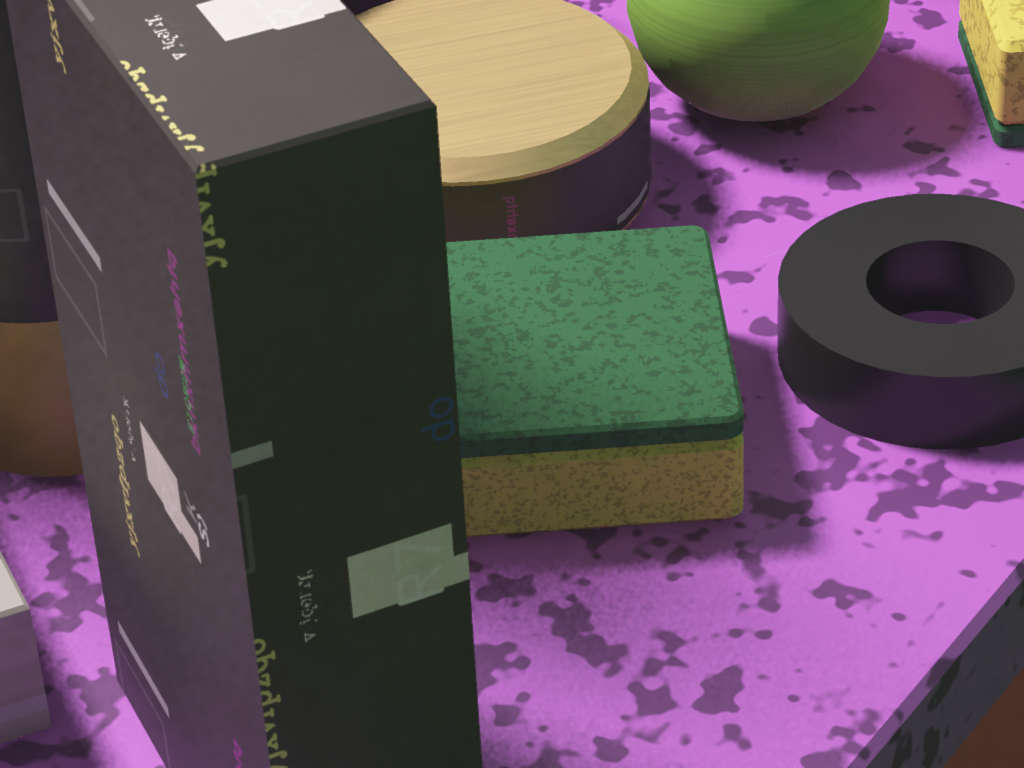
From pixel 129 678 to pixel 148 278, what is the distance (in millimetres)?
135

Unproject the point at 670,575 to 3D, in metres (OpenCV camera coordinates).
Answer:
(0.032, 0.039, 0.608)

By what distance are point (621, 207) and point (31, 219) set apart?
0.153 m

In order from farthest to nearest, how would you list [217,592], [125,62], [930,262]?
[930,262] → [217,592] → [125,62]

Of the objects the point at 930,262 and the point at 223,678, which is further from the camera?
the point at 930,262

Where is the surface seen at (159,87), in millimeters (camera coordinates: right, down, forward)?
(-51, -43, 437)

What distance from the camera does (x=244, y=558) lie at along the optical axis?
460 millimetres

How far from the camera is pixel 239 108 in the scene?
16.96 inches

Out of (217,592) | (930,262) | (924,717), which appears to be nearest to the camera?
(217,592)

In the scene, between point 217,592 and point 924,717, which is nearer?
point 217,592

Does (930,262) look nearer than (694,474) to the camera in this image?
No

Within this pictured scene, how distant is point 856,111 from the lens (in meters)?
0.748

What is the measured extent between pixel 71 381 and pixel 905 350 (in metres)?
0.186

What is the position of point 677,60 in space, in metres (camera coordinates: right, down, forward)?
(0.039, -0.077, 0.721)

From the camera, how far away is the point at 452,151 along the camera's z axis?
67.5 centimetres

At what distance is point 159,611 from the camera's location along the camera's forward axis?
0.531m

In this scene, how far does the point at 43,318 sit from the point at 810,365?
0.162 metres

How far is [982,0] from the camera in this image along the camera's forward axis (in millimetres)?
735

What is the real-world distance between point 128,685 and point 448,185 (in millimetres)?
151

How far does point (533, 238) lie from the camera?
0.660 metres

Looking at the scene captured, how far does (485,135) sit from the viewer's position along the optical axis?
0.680m

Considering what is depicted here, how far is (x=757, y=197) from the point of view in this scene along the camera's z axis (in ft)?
2.359
